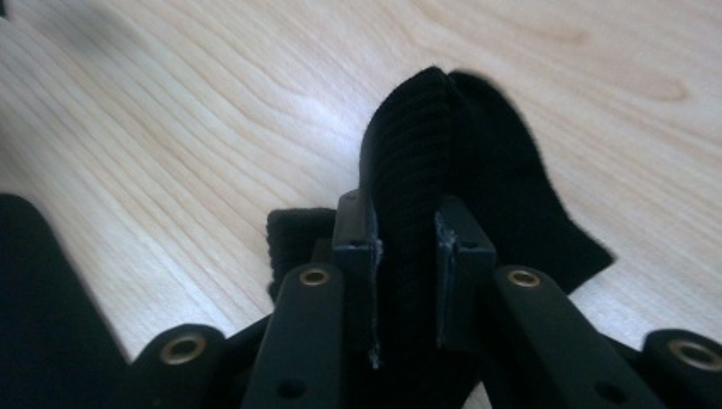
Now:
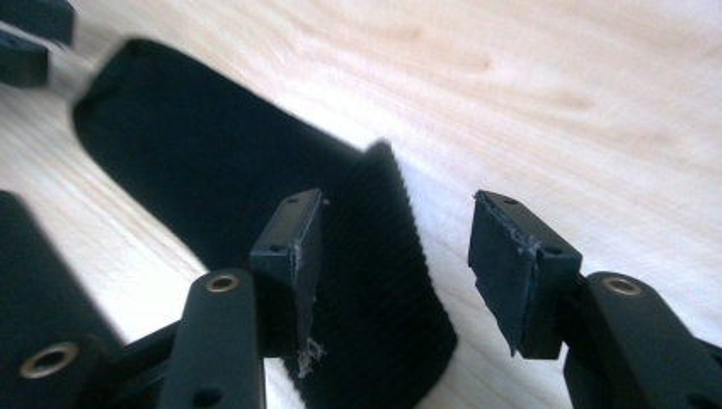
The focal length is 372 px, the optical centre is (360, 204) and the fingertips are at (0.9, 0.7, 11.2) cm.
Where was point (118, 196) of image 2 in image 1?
[176, 225]
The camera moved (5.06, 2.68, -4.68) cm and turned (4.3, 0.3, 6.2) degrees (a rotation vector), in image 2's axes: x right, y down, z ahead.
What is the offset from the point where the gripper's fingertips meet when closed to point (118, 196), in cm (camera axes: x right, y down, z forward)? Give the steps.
Match in image 1: (176, 225)
Lens distortion: small
With the camera's turn undone = (176, 225) rotated by (-4.3, -0.3, -6.2) degrees = (177, 273)
Shift in y = 273 - 196 = 77 px
Pixels from centre = 273 - 204 = 69 px
Depth = (focal length × move down - pixels from centre × move ahead) / shift = (372 × 2.68 - 69 × (-4.68)) / 77 = (996.96 - (-322.92)) / 77 = 1319.88 / 77 = 17.1 cm
Right of the camera ≈ -11.3 cm
Down from the camera ≈ -0.3 cm
Offset = (right, down, depth) - fingertips = (-11.3, -0.3, 17.1) - (0.9, 0.7, 11.2) = (-12.2, -1.0, 5.9) cm
If I closed now, would that point be between the fingertips? no
